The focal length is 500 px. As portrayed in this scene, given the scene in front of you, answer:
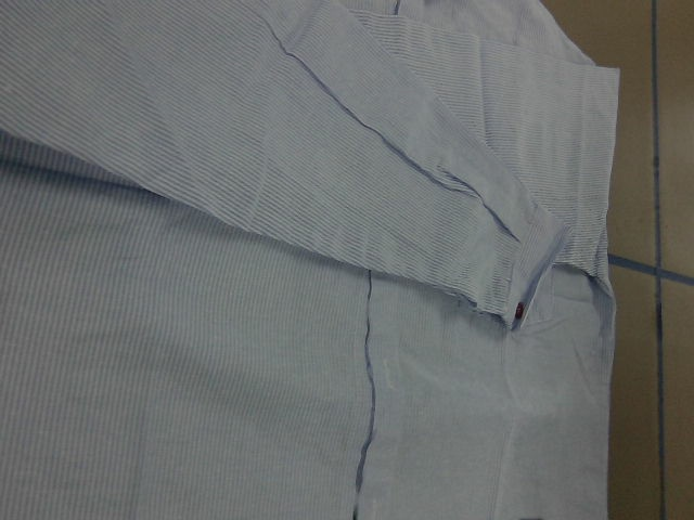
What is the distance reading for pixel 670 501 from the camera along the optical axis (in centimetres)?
53.1

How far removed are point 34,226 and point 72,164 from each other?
37 millimetres

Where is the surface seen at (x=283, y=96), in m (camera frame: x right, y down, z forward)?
(-0.041, -0.106, 0.321)

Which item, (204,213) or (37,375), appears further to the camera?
(204,213)

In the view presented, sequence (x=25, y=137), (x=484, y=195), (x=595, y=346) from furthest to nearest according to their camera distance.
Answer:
1. (x=595, y=346)
2. (x=484, y=195)
3. (x=25, y=137)

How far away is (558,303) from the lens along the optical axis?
45.6 cm

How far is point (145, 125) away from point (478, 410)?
0.993 feet

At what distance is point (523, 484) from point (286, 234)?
0.28m

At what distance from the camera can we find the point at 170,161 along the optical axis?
27.5cm

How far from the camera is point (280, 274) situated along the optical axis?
31.0 centimetres

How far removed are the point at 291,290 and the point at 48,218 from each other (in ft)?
0.45

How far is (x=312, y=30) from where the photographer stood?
33.7cm

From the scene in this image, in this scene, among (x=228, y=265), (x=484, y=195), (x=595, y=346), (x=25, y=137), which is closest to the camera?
(x=25, y=137)

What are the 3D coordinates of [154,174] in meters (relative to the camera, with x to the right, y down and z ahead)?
(-0.103, -0.047, 0.269)

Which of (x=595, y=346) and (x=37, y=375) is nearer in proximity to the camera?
(x=37, y=375)

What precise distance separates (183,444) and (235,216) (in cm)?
12.9

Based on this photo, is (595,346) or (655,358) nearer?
(595,346)

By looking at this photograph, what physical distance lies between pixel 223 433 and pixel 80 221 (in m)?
0.14

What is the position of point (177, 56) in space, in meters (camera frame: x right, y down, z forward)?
(-0.097, -0.117, 0.286)

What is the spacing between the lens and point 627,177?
0.54 meters

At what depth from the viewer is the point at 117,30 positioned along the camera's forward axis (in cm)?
26.9

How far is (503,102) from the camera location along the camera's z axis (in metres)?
0.44

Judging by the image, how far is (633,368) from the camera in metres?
0.52
